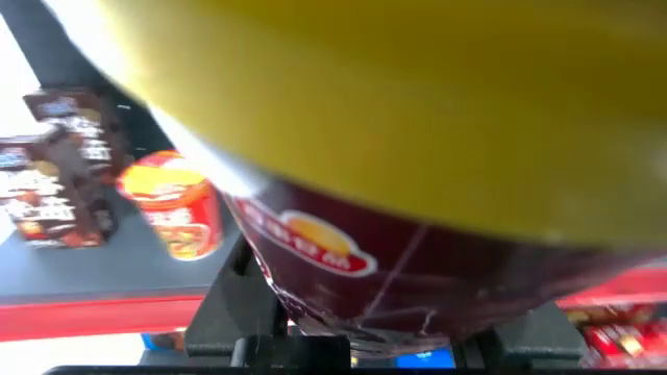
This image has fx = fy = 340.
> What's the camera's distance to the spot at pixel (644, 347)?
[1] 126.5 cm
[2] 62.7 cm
[2]
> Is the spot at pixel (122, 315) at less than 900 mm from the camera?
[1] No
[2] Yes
[2]
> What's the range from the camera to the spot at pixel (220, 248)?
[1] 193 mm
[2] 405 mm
[2]
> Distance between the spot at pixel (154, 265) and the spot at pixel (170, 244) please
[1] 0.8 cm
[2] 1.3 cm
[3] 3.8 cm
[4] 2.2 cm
[3]
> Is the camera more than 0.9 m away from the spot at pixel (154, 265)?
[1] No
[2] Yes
[1]
